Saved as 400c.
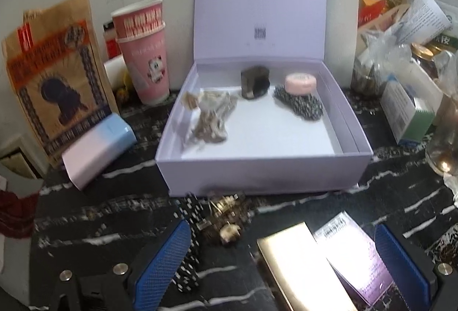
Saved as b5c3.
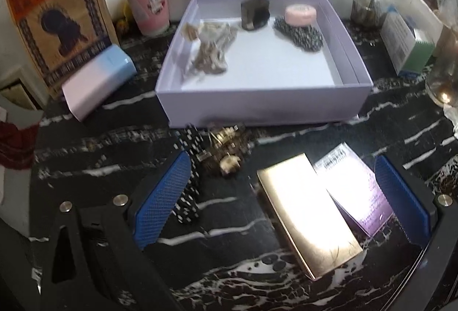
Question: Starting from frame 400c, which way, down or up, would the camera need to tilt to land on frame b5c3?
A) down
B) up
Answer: A

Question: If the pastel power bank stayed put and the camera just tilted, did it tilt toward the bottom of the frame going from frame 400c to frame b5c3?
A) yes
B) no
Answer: A

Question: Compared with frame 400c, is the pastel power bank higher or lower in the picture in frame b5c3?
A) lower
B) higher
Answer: B

